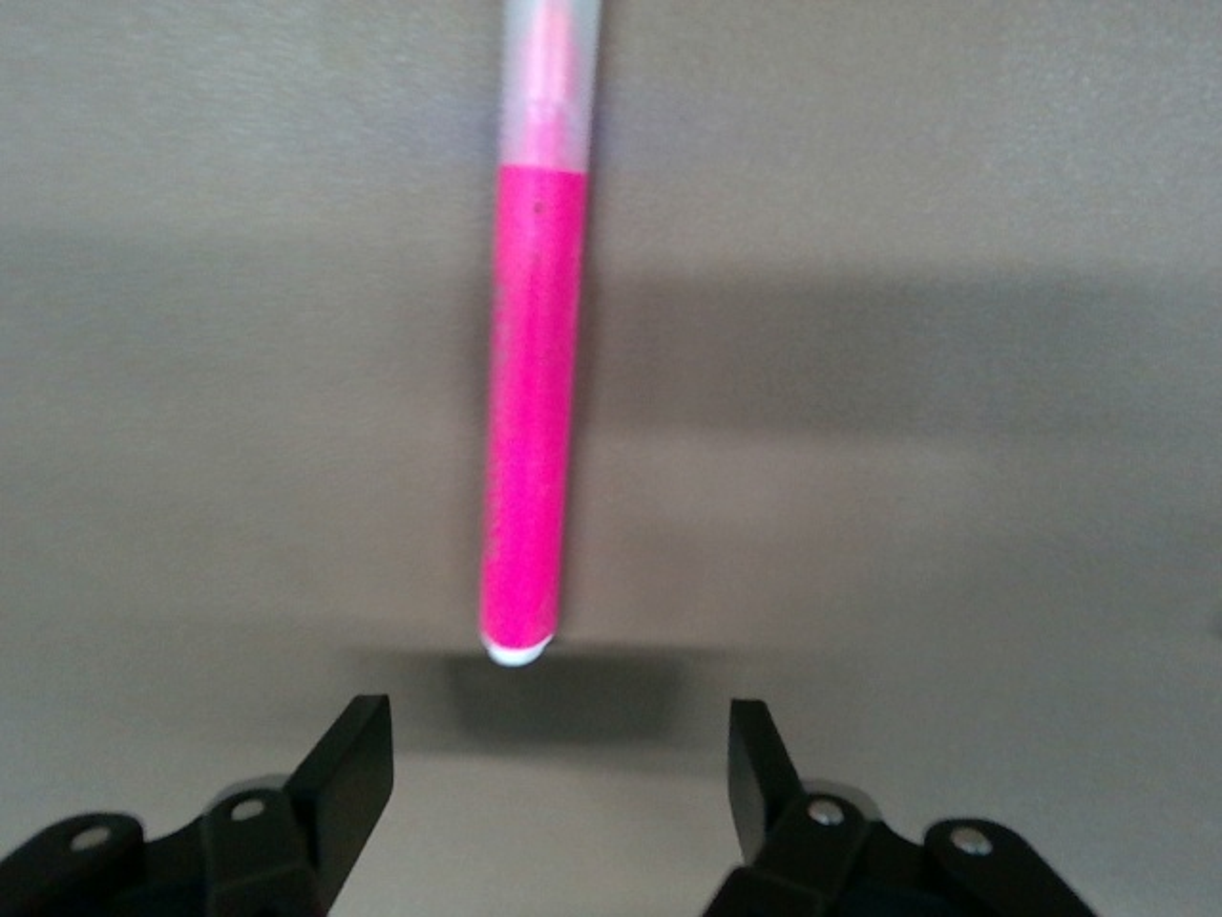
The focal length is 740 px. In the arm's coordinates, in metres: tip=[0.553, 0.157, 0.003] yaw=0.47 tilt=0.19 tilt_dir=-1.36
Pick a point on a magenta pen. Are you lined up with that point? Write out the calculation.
Magenta pen: pixel (548, 33)
Going straight down, the gripper lands at: (570, 707)
Gap right in the picture ≈ 0.002 m
Gap up in the picture ≈ 0.136 m
Picture right, in the arm's axes = (cos(yaw), sin(yaw)) = (cos(0.47), sin(0.47)) = (0.892, 0.453)
Picture up, in the arm's axes = (-sin(yaw), cos(yaw)) = (-0.453, 0.892)
Move = gap right × picture right + gap up × picture up = 0.002 × (0.892, 0.453) + 0.136 × (-0.453, 0.892) = (-0.060, 0.122) m
Target = tip + move = (0.553, 0.157) + (-0.060, 0.122) = (0.493, 0.279) m
Distance to move = √((-0.060)² + 0.122²) = 0.136 m
Lined up (within 0.02 m)? 0.136 ≥ 0.02, so no
